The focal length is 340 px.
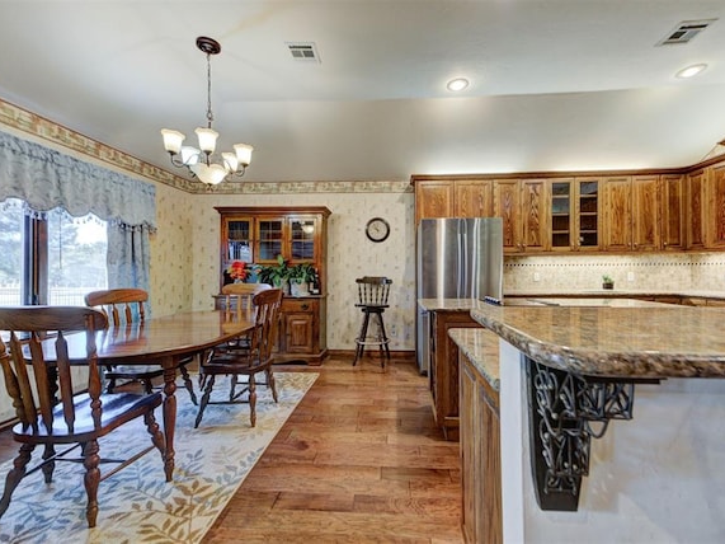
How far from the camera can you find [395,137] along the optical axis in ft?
12.5

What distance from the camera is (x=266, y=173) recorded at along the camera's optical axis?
4.57m

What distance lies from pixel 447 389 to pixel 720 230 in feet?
11.8

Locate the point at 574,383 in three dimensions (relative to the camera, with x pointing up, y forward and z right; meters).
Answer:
(-0.18, 0.54, 0.35)

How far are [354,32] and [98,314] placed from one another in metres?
2.08

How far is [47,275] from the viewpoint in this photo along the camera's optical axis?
3.06 metres

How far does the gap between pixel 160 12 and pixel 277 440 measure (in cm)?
278

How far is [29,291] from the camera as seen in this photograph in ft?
9.63

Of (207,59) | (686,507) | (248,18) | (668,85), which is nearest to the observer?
(686,507)

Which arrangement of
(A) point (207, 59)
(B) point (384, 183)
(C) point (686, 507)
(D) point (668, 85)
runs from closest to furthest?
(C) point (686, 507)
(A) point (207, 59)
(D) point (668, 85)
(B) point (384, 183)

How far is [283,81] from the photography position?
273cm

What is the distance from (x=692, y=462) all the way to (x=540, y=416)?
0.35 m

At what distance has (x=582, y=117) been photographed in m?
3.41

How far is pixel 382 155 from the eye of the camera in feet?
13.4

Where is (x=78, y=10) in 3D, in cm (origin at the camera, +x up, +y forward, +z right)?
(156, 211, -170)

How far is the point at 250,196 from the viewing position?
4870 millimetres

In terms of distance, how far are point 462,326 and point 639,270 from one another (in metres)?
3.30

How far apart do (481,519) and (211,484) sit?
59.8 inches

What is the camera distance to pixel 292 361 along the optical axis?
4.33 m

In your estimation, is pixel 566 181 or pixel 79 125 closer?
pixel 79 125

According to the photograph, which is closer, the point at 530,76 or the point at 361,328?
the point at 530,76

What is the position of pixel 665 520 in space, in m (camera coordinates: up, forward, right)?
(-0.51, 0.67, 0.62)

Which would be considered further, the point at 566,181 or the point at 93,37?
the point at 566,181
